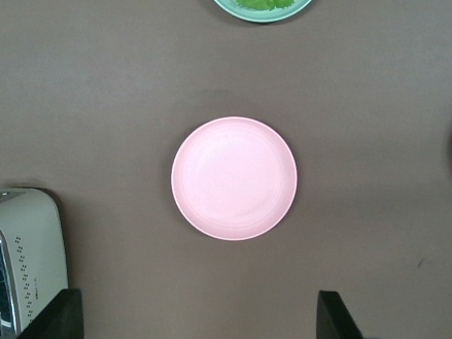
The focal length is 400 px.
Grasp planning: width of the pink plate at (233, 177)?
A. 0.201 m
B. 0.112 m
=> A. 0.201 m
